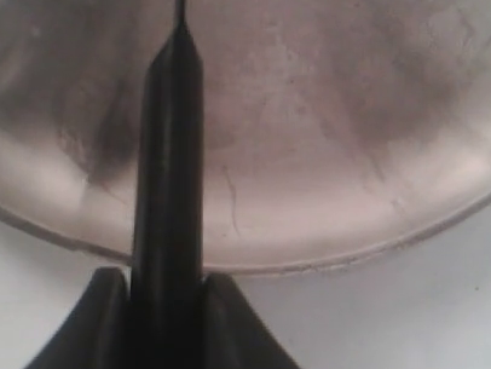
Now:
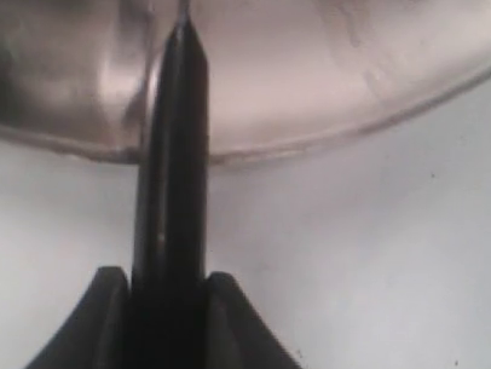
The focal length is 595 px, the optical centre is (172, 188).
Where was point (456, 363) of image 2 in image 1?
out of view
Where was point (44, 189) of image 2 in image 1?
hidden
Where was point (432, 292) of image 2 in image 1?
out of view
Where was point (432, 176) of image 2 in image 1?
[466, 281]
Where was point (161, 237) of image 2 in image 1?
moved
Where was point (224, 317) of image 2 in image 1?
on the gripper
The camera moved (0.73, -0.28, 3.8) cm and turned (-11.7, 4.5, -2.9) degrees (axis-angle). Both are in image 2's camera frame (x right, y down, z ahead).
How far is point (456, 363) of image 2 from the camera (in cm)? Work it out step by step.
Match in image 1: out of view, so can't triangulate
Depth ≈ 17.8 cm
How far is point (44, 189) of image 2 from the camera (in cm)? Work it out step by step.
Match in image 1: hidden, so can't triangulate
Depth ≈ 13.4 cm
